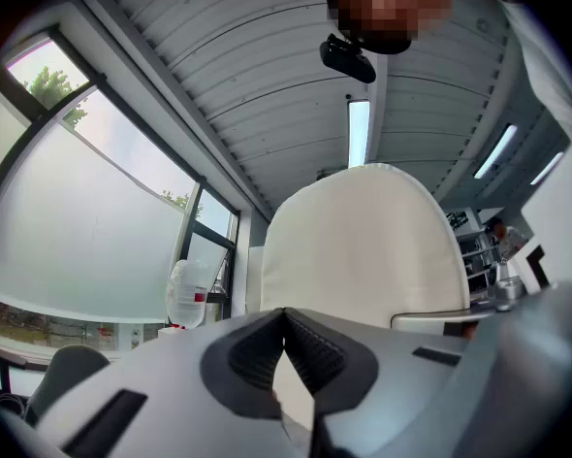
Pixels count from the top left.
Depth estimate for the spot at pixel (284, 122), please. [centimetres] It's roughly 126.8 cm from the lens.
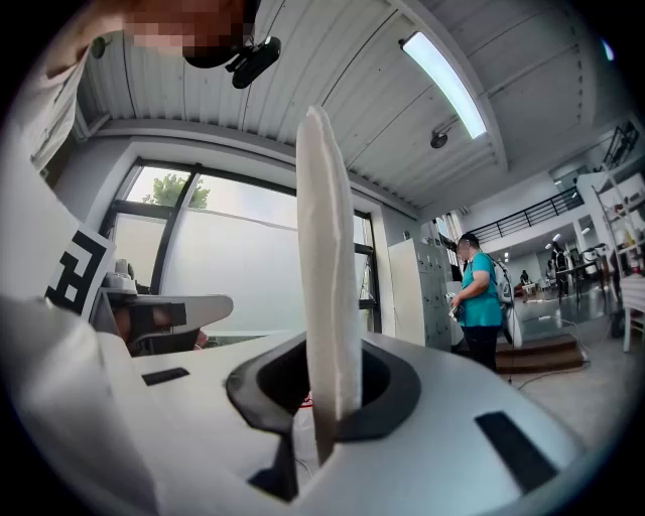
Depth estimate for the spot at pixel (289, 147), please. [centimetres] It's roughly 136.8 cm from the lens.
